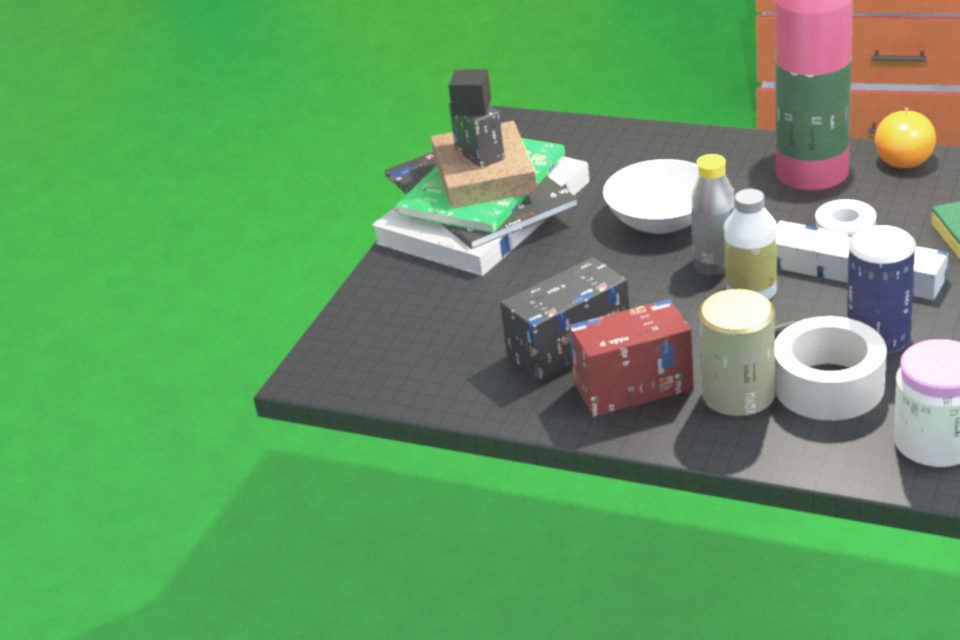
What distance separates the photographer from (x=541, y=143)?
2.021 metres

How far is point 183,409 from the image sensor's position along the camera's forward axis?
3065 millimetres

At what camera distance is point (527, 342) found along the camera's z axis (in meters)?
1.696

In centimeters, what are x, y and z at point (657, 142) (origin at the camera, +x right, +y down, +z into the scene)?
(23.0, -23.0, 209.3)

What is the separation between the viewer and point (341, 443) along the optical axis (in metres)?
2.928

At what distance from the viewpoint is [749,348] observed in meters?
1.571

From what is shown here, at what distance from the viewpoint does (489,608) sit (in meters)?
2.549

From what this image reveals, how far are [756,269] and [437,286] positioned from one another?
1.219 feet

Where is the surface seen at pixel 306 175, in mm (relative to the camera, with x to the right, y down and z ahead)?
(-403, -336, 3748)

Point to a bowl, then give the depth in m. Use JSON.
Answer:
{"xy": [653, 195], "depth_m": 1.970}

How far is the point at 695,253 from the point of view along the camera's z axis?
1.833 meters

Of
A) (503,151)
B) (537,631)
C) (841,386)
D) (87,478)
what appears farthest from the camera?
(87,478)

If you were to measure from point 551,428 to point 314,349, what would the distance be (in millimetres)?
313

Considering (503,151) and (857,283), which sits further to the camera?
(503,151)

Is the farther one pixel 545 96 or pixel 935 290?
pixel 545 96

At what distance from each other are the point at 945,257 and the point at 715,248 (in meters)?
0.249

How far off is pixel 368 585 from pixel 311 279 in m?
0.937

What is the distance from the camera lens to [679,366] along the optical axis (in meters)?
1.646
